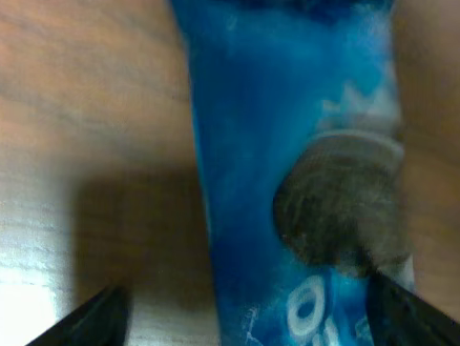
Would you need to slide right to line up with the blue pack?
yep
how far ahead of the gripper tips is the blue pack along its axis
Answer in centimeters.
2.6 cm forward.
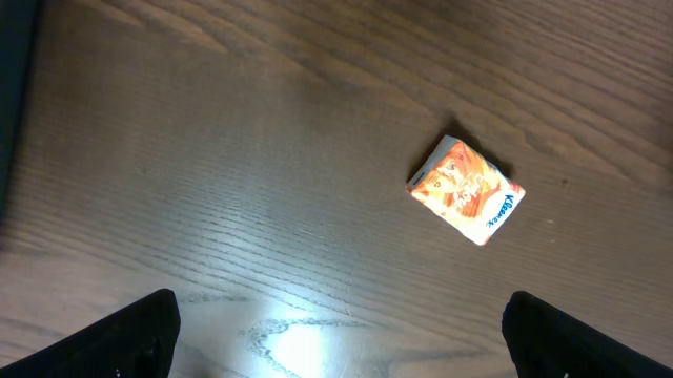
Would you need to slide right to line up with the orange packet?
yep
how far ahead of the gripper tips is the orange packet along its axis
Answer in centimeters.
15.3 cm forward.
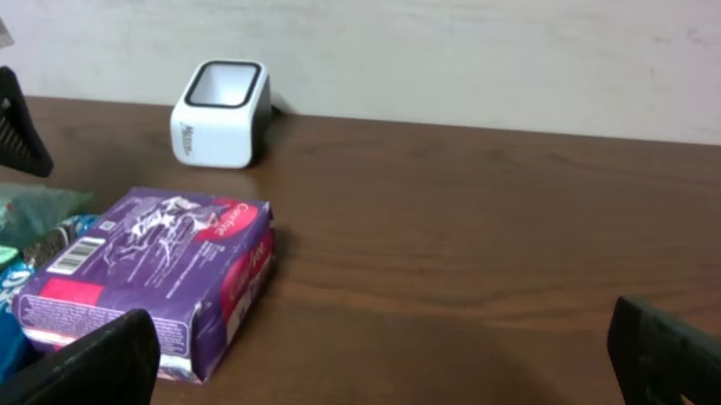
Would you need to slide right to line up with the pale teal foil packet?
nope
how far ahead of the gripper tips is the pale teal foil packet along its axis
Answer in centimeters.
22.1 cm forward.
